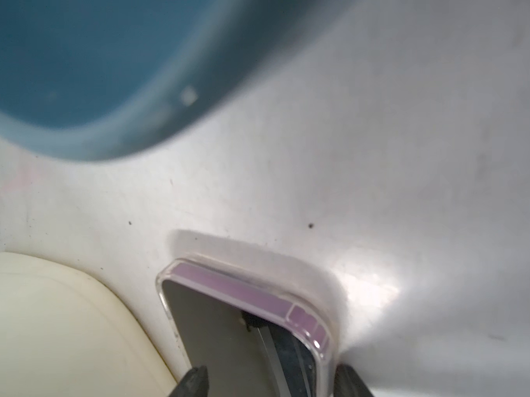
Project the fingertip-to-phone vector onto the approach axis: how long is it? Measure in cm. 1.0 centimeters
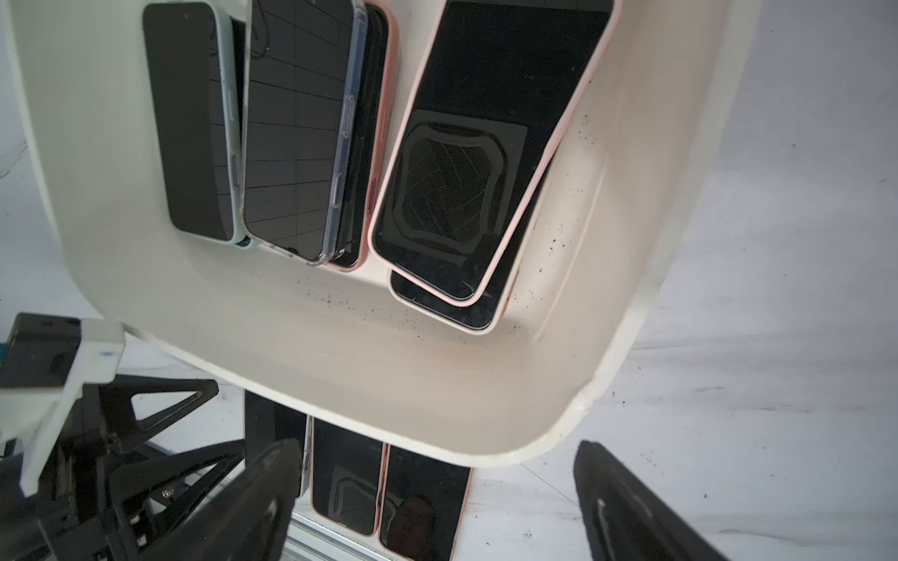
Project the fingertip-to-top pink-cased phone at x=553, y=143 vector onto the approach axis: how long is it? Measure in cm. 9.4 centimeters
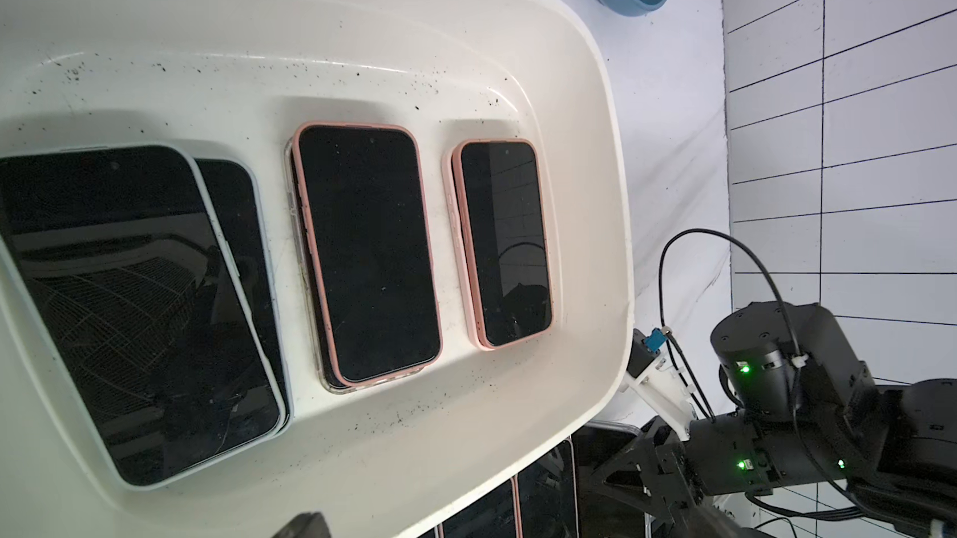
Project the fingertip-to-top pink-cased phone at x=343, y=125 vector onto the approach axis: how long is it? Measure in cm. 18.3 centimeters
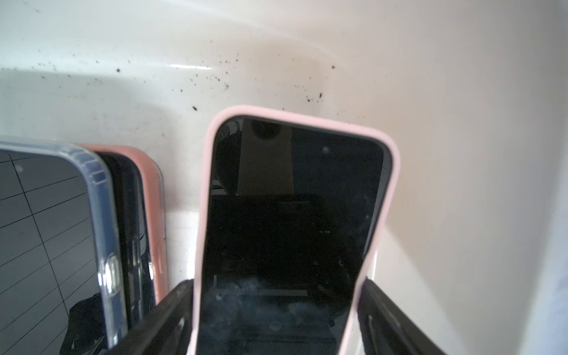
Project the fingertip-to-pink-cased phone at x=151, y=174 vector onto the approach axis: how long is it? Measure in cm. 2.9 centimeters
